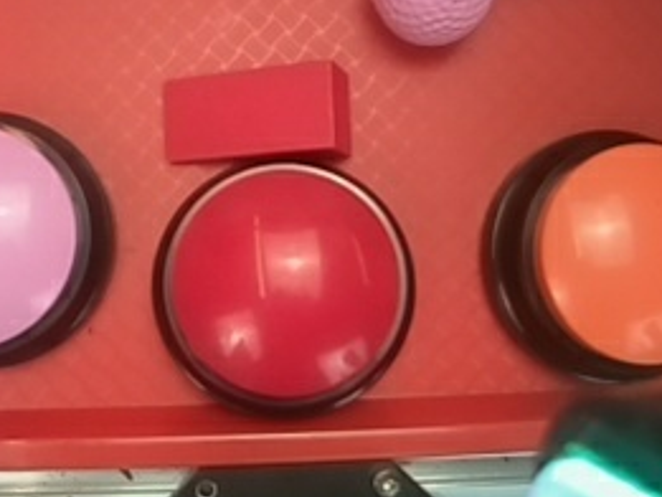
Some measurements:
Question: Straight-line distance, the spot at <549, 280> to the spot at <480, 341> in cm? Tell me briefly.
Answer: 4.0 cm

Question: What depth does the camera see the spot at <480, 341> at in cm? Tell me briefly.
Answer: 30.7 cm, roughly.

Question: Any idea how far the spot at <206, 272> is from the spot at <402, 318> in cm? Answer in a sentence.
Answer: It comes to 6.6 cm.

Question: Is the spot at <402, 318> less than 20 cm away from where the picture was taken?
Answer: Nope

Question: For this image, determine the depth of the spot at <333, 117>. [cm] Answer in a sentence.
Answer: That's 28.0 cm.

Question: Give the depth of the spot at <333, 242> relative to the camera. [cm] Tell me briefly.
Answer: About 26.8 cm.

